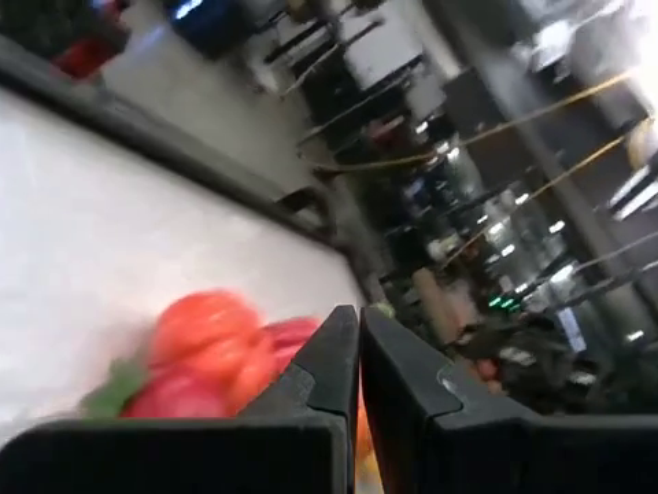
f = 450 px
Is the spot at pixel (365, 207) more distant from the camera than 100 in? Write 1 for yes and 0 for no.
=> 1
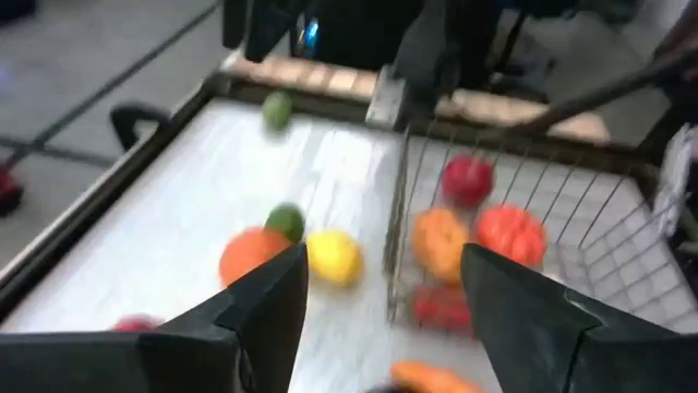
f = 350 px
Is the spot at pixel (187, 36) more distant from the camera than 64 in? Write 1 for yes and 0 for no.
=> 1
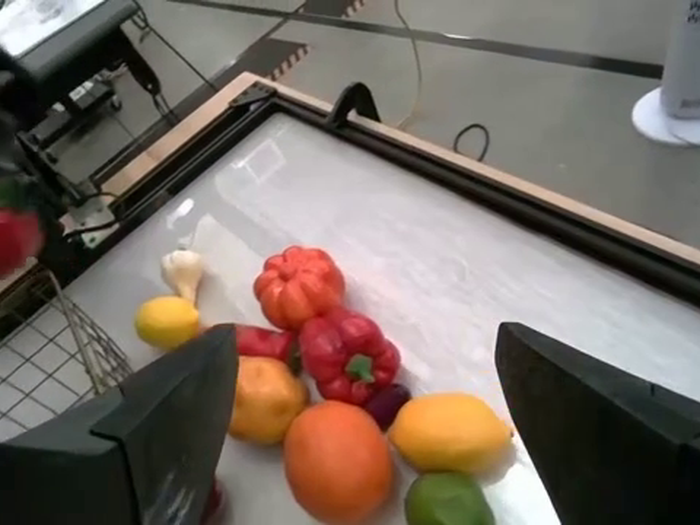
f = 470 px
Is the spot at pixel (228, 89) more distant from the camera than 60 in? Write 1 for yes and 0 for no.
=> 0
